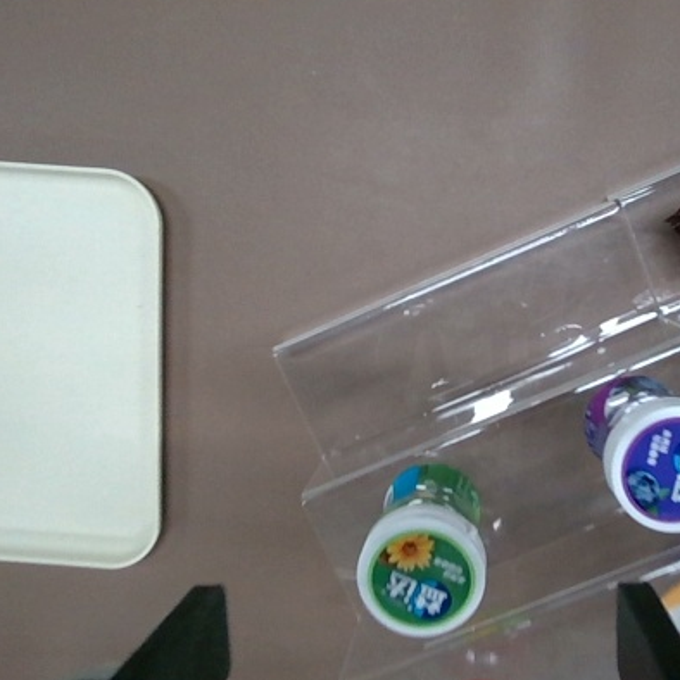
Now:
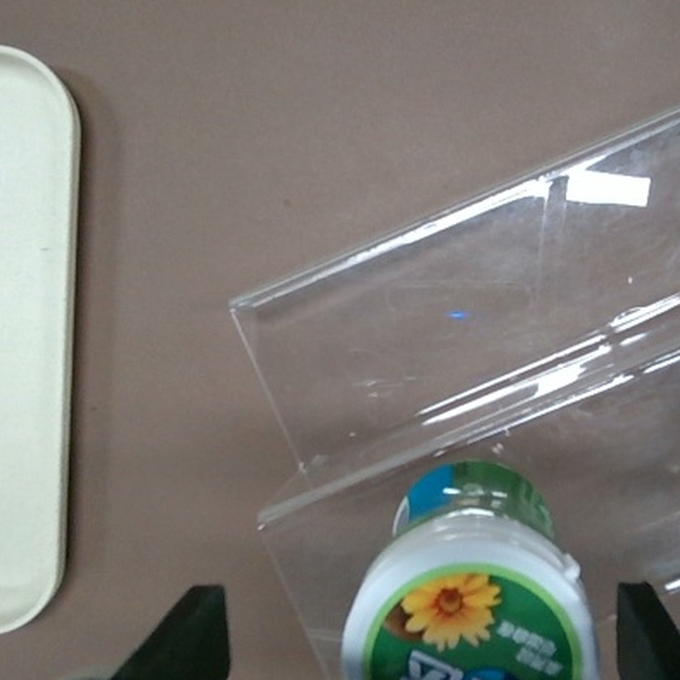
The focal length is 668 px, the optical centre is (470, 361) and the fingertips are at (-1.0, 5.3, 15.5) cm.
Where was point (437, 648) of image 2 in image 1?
[404, 570]
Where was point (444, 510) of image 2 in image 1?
[412, 497]
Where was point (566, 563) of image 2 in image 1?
[470, 529]
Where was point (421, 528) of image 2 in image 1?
[398, 511]
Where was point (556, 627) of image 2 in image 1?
[463, 561]
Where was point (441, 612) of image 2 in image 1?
[405, 553]
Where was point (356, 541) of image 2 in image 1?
[363, 508]
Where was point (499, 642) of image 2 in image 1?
[434, 568]
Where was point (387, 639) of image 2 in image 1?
[379, 566]
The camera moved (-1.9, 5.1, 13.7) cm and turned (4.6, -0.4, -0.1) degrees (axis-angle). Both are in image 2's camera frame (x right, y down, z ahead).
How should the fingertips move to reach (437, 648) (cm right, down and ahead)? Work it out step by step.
In image 1: (404, 570)
Lens distortion: small, but the point shifts too little to triangulate reliably
Depth ≈ 13.8 cm
Right of the camera = (x - centre x) · depth / focal length = (437 - 470) · 13.8 / 668 = -0.7 cm
Down from the camera = (y - centre y) · depth / focal length = (648 - 361) · 13.8 / 668 = 5.9 cm
Offset = (right, down, depth) - fingertips = (-0.7, 5.9, 13.8) - (-1.0, 5.3, 15.5) = (0.3, 0.6, -1.7) cm
Is that point where the fingertips would close? yes
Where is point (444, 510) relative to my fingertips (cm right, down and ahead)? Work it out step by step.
In image 1: (412, 497)
Lens distortion: small
Without the rotation = (412, 497) rotated by (-4.6, 0.4, 0.1) degrees = (415, 554)
Parallax in y = 554 - 510 = 44 px
Pixels from centre = 554 - 361 = 193 px
Depth = (focal length · move down - pixels from centre · move ahead) / parallax = (668 · 5.1 - 193 · 13.7) / 44 = (3406.8 - 2644.1) / 44 = 762.7 / 44 = 17.3 cm
Right of the camera = (x - centre x) · depth / focal length = (444 - 470) · 17.3 / 668 = -0.7 cm
Down from the camera = (y - centre y) · depth / focal length = (510 - 361) · 17.3 / 668 = 3.9 cm
Offset = (right, down, depth) - fingertips = (-0.7, 3.9, 17.3) - (-1.0, 5.3, 15.5) = (0.3, -1.4, 1.8) cm
Is that point where the fingertips would close? no
